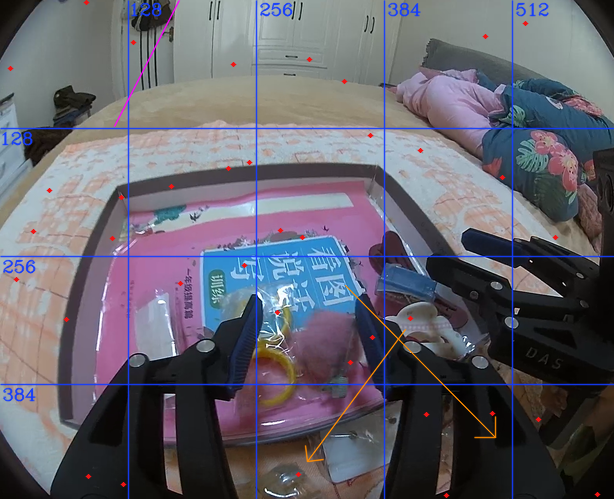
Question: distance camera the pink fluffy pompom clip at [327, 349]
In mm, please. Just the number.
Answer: 127

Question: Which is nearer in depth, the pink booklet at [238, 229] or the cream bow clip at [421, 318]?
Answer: cream bow clip

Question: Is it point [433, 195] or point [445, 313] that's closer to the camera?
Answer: point [445, 313]

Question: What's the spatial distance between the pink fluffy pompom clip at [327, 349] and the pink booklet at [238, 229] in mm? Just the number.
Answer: 137

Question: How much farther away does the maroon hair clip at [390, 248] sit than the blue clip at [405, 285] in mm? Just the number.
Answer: 41

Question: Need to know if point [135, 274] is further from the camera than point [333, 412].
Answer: yes

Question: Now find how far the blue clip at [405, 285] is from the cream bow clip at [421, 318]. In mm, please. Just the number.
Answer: 25

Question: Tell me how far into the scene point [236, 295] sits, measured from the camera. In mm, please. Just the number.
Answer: 156

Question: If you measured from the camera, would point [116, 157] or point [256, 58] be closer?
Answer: point [116, 157]

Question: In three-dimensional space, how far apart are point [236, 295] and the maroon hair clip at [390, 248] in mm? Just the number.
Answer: 127

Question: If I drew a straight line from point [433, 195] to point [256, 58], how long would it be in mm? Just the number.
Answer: 2357

